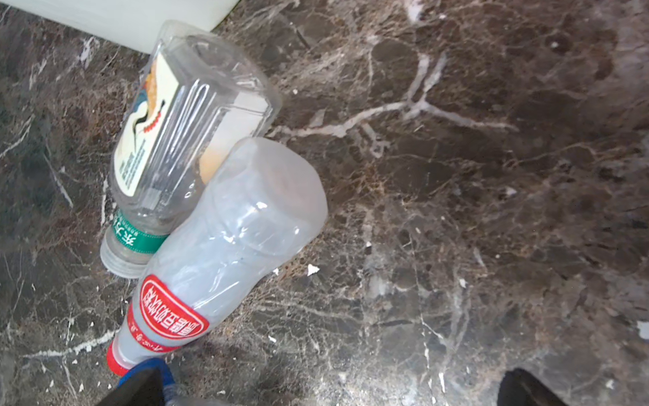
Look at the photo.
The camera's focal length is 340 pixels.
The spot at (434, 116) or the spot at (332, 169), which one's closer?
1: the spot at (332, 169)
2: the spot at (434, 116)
2
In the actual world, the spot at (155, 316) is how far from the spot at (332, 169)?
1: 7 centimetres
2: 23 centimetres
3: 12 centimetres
3
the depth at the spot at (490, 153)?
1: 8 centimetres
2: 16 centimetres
2
